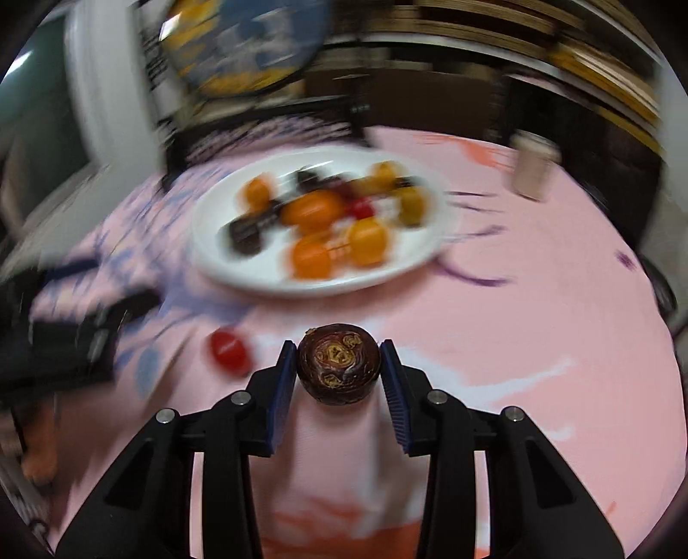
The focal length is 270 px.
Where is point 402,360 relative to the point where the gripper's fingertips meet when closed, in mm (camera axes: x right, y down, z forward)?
(37, 13, 27)

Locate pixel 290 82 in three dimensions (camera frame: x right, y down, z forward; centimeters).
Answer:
(-8.7, -34.0, 35.3)

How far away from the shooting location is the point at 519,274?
0.196 metres

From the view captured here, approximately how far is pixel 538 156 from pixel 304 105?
1.243 ft

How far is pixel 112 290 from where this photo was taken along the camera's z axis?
0.694ft

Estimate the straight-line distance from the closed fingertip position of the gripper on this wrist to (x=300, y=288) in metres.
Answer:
0.047

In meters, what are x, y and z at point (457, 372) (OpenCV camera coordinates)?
(0.072, 0.057, 0.146)

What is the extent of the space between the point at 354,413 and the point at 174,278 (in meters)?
0.200

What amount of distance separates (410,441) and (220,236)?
0.773ft

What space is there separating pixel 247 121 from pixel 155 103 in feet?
0.632

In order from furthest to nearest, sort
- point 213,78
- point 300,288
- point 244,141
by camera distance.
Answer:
point 244,141, point 213,78, point 300,288

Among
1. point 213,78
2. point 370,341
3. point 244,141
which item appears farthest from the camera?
point 244,141

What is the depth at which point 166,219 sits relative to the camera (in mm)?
301

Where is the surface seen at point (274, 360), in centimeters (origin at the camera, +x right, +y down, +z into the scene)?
(-4.2, 5.1, 16.0)

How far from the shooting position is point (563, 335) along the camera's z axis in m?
0.148

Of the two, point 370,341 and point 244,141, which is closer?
point 370,341

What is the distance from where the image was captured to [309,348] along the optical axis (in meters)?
0.116

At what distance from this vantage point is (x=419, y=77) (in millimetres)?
796

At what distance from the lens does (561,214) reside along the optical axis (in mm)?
266

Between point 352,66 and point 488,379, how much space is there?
1233mm

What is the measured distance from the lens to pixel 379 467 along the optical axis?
0.112m

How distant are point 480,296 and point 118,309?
9.23 inches

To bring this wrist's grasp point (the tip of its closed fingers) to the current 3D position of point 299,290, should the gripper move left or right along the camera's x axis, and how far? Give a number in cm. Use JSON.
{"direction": "left", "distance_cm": 2.5}

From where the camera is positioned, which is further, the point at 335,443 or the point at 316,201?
the point at 316,201

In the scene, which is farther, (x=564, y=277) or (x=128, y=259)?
(x=128, y=259)

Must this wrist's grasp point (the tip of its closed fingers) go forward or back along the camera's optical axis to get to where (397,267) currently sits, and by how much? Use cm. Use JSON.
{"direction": "forward", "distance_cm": 3.2}

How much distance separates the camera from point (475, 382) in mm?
139
